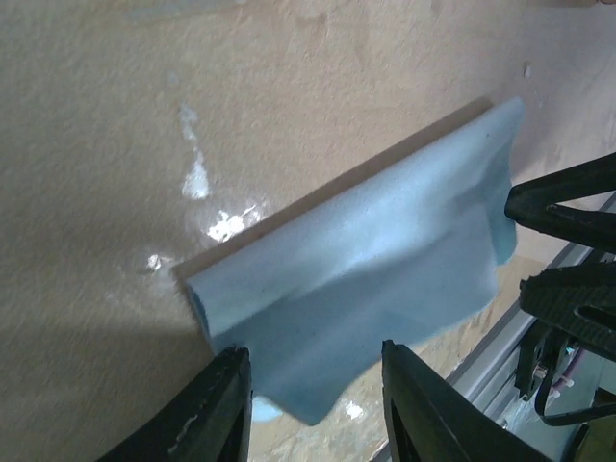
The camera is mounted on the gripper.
Along the gripper's forward direction, how far do the fingertips have left to the light blue cloth at pixel (395, 259)?
4.0 cm.
Side offset from my fingertips to the light blue cloth at pixel (395, 259)?
Right: 2.7 cm.
Report the light blue cloth at pixel (395, 259)'s offset above or below the gripper's aim line in the tool frame.
Up: 0.8 cm.
